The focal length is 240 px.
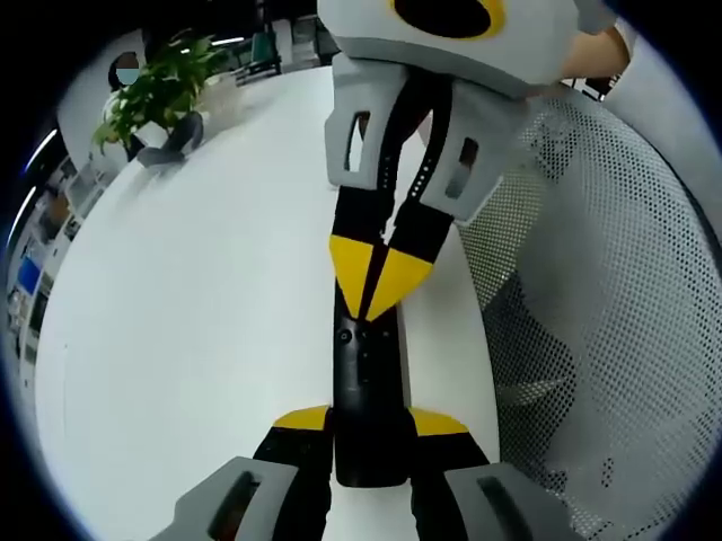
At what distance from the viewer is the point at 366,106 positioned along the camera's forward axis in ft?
0.25

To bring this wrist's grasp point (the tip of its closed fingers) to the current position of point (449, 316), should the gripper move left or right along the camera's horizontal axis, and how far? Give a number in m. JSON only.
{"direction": "right", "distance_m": 0.054}

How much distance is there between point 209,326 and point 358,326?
0.12m

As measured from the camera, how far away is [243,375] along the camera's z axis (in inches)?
5.35

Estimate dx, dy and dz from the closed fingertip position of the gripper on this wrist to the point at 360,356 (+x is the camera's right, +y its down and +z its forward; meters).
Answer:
(-0.005, -0.012, 0.009)

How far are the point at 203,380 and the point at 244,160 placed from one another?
29.9cm

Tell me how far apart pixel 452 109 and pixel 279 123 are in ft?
1.39

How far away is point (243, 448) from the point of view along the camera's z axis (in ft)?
0.37

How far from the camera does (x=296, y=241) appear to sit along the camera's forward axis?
7.48 inches

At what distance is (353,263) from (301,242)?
0.09 m

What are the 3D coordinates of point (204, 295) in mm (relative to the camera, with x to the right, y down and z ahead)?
(-143, 5, 166)

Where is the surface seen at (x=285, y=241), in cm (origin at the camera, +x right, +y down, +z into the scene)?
(-7.4, -4.1, 19.1)

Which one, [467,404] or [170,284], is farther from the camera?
[170,284]

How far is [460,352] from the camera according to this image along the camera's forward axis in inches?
5.64

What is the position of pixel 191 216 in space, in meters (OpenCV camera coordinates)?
(-0.223, -0.089, 0.219)

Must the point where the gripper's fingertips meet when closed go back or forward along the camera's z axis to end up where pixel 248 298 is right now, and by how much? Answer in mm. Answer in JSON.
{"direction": "forward", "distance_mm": 40}

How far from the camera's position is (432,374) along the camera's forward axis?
0.450 ft

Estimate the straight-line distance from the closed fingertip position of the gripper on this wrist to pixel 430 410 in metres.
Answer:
0.04

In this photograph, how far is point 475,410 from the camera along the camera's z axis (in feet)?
0.41

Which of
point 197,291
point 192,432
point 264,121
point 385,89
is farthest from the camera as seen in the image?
point 264,121

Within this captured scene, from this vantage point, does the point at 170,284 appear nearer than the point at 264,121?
Yes

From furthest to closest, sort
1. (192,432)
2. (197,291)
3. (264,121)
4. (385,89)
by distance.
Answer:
(264,121) > (197,291) > (192,432) > (385,89)

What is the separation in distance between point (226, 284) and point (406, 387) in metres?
0.16

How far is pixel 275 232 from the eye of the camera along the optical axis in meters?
0.20

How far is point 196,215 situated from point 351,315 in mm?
237

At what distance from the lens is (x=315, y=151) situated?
10.57 inches

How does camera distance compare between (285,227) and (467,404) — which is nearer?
(467,404)
